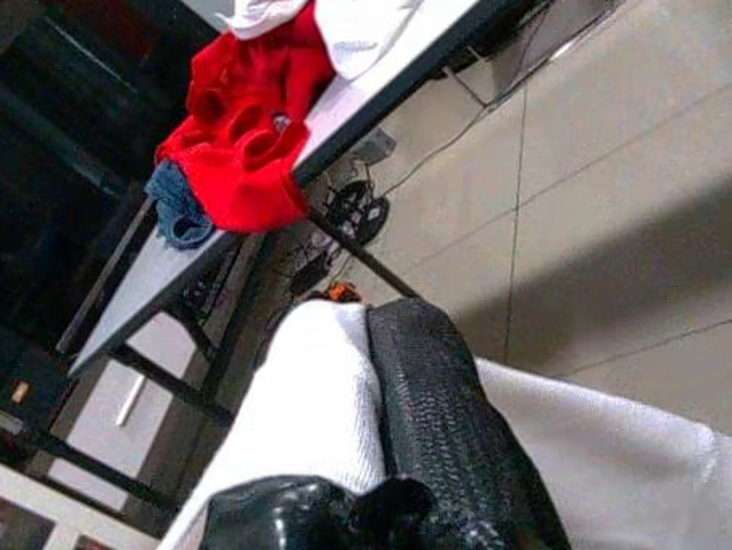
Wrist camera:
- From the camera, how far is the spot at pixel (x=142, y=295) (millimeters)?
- 944 millimeters from the camera.
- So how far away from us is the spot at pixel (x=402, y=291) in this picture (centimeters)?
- Looks like 164.3 centimeters.
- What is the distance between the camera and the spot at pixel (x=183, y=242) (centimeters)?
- It's roughly 82.1 centimeters from the lens.
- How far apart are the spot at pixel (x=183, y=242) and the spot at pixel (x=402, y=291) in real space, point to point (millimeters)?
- Roughly 886 millimeters.
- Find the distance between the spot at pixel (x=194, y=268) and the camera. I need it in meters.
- It's 0.807 meters away.
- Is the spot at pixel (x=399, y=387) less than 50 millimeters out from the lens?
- no
